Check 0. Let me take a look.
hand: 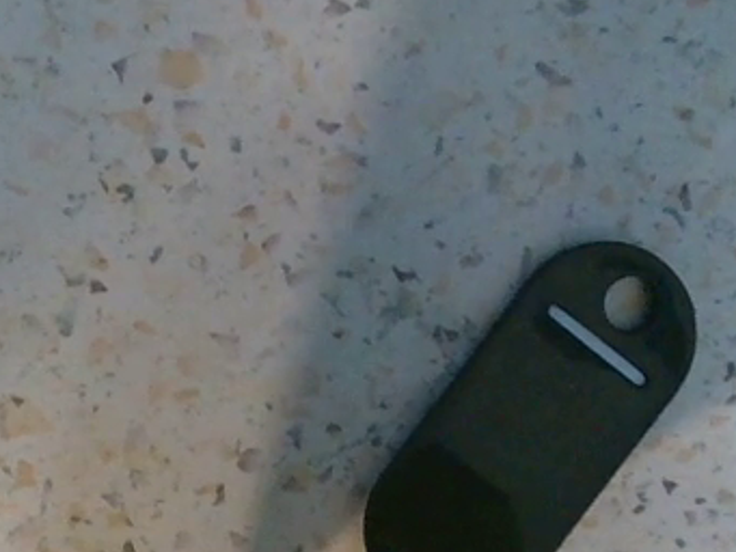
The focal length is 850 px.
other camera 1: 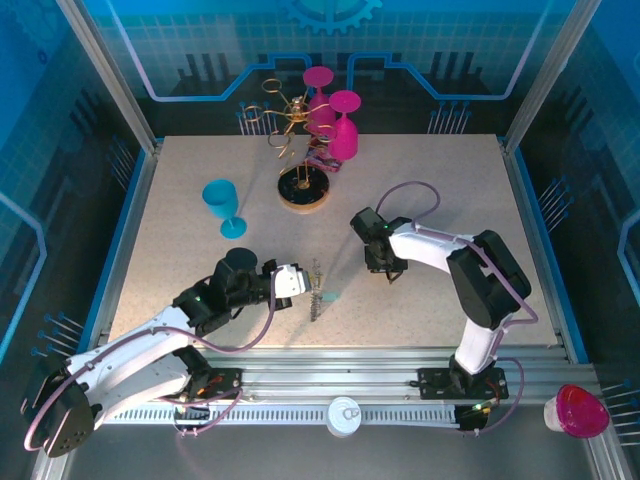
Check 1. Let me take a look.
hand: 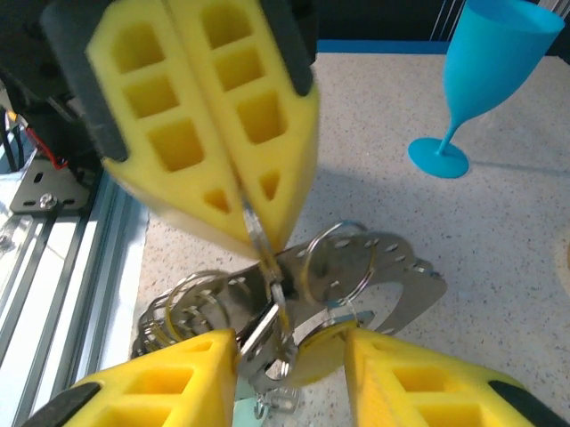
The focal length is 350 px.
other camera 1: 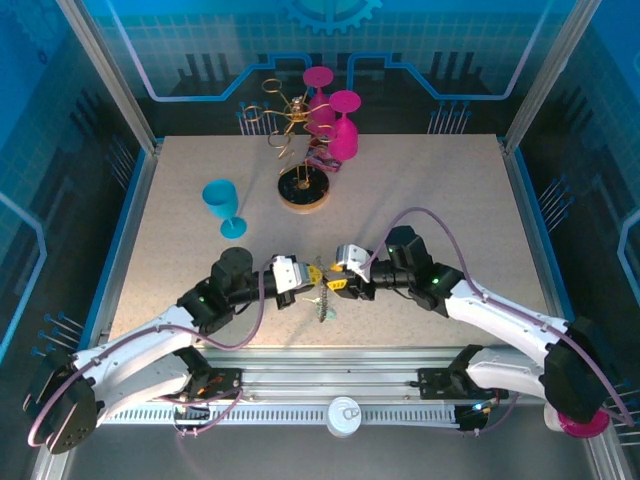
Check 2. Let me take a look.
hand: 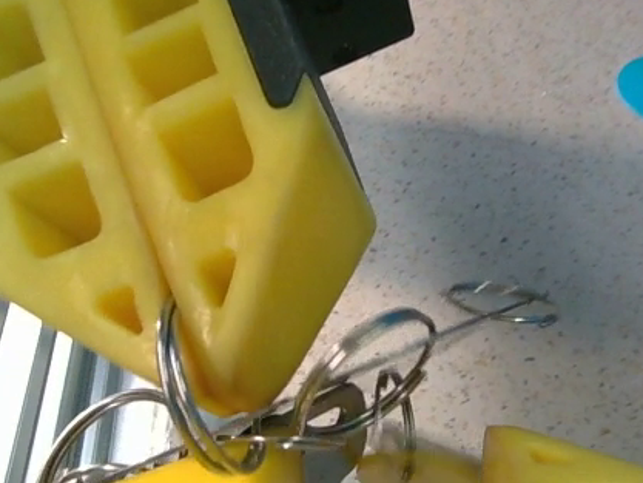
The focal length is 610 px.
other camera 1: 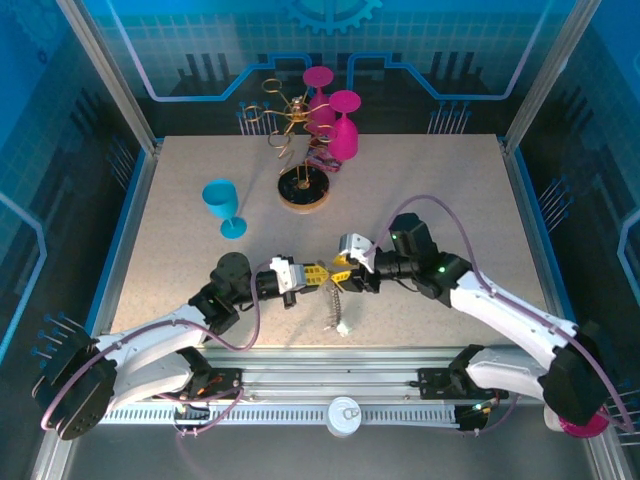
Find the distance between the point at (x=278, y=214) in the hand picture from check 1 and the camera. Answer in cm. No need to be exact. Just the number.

8

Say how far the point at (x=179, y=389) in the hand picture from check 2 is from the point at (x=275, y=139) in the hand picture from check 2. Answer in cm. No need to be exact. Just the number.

3

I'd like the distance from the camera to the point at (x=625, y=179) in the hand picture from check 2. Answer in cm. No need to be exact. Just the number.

35

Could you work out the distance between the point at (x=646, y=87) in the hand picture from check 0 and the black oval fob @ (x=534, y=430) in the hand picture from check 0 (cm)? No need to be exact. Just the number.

4

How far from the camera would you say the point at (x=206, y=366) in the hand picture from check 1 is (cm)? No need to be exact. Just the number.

7

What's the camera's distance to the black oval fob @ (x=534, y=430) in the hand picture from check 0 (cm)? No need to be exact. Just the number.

10

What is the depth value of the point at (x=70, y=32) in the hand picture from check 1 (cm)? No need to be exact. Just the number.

8

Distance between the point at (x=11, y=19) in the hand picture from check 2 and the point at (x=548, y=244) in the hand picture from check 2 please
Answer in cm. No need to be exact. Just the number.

30

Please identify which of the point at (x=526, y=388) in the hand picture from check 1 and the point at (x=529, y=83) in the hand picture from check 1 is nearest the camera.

point at (x=526, y=388) in the hand picture from check 1

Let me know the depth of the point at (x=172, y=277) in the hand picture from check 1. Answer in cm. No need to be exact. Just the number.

30

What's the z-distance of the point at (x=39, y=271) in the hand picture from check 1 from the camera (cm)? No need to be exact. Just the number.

29

